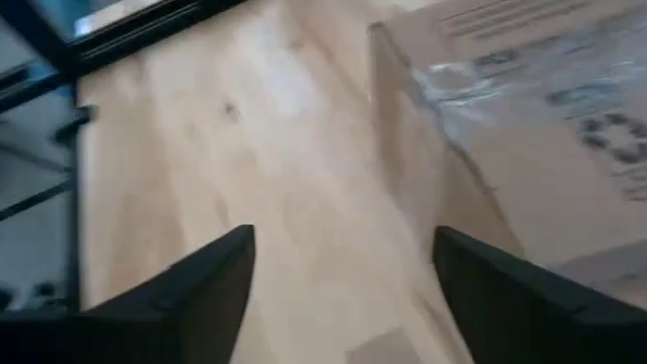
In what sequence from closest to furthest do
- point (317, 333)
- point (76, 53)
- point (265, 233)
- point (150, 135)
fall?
point (317, 333), point (265, 233), point (150, 135), point (76, 53)

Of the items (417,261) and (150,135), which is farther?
(150,135)

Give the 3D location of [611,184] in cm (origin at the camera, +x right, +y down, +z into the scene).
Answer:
(11.0, 0.1, 13.5)

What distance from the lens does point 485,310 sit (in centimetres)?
8.0

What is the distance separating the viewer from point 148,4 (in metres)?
0.522

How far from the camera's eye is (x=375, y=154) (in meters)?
0.319

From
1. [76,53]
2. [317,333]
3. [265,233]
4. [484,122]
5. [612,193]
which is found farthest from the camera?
[76,53]

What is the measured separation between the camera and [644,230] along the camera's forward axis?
0.124 metres

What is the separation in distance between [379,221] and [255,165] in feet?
0.438

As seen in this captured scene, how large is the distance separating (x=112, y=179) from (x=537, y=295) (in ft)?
1.326

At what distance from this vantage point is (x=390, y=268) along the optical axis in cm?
26.0

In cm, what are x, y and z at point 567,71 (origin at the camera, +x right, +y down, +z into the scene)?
(11.8, -5.4, 17.1)

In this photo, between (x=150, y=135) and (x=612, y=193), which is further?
(x=150, y=135)

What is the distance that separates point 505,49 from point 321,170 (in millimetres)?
176

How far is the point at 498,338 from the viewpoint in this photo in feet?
0.249

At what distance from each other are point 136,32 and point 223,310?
54.2cm

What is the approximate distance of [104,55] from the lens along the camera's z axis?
19.29 inches

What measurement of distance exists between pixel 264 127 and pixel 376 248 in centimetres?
17.6

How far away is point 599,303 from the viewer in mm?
62

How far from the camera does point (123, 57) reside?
1.634 feet

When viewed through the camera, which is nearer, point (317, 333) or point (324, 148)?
point (317, 333)

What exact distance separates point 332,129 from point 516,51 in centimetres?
18.5

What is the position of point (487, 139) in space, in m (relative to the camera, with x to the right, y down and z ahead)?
(0.075, -0.019, 0.163)
